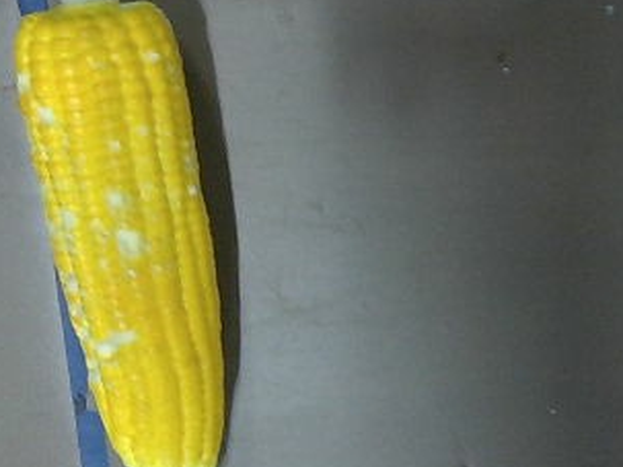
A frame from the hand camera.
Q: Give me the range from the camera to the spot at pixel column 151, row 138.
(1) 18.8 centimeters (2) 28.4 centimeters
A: 2
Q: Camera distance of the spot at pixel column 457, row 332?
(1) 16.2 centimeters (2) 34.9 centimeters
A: 2
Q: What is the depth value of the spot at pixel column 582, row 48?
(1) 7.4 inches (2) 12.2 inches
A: 2
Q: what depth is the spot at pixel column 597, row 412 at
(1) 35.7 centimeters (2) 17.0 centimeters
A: 1
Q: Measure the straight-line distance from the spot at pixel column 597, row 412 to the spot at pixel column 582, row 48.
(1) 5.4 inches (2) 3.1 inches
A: 1
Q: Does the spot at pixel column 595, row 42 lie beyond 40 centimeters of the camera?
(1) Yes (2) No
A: 2
